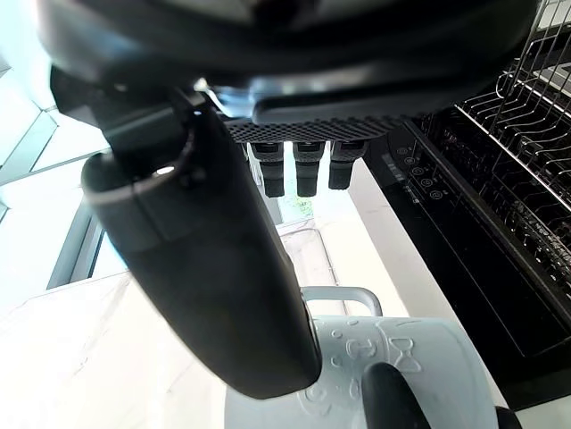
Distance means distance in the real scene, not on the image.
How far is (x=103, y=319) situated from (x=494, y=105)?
1075 millimetres

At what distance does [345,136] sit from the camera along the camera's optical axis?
3.57 inches

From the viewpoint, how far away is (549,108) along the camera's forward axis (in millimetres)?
409

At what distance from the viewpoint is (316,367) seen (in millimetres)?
88

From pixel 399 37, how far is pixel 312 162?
0.111 m

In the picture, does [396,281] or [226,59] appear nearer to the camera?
[226,59]

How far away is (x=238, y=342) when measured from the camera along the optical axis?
0.065 metres

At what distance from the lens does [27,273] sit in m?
1.108

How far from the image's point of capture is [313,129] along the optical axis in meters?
0.081

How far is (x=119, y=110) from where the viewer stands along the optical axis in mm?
46

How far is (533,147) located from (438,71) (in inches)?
19.41

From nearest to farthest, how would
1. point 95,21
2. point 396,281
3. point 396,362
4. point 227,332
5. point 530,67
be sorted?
point 95,21 → point 227,332 → point 396,362 → point 396,281 → point 530,67

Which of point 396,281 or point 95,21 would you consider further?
point 396,281

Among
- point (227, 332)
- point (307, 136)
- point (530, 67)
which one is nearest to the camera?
point (227, 332)

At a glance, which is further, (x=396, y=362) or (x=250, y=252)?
(x=396, y=362)

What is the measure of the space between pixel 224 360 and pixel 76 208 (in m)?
1.584

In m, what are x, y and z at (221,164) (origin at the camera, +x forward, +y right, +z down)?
(0.051, -0.013, -0.010)

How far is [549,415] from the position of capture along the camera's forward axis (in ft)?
0.668

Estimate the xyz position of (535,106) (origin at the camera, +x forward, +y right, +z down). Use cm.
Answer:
(42.1, 39.2, -17.9)

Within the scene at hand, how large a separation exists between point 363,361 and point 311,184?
0.101 metres

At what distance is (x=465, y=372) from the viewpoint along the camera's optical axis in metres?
0.106

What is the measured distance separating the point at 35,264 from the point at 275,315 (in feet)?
4.946

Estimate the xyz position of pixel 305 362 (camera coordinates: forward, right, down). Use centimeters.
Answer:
(7.8, 0.5, 4.1)
